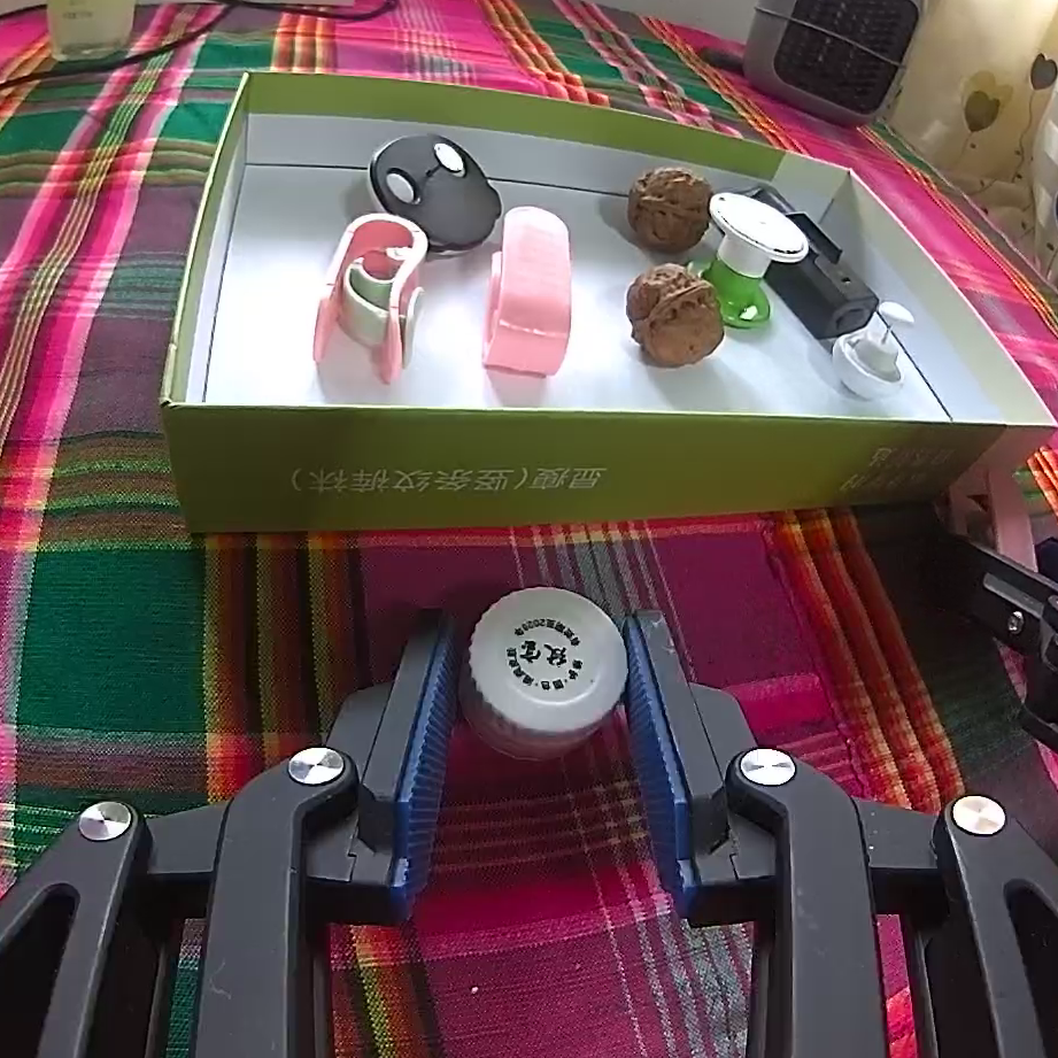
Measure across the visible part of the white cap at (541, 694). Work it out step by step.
Actual span ≈ 2.9 cm
Edge pixels: (531, 758), (560, 588)
Apparent span = sqrt((560 - 531)^2 + (758 - 588)^2) = 172 px
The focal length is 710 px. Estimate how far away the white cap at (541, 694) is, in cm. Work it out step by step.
Distance = focal length * actual span / apparent span = 710 * 2.9 / 172 = 12.0 cm
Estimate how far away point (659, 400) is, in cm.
18.5
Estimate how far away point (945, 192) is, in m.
0.43
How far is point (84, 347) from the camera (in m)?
0.15
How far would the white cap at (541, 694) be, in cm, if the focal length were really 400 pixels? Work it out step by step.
Distance = focal length * actual span / apparent span = 400 * 2.9 / 172 = 6.7 cm
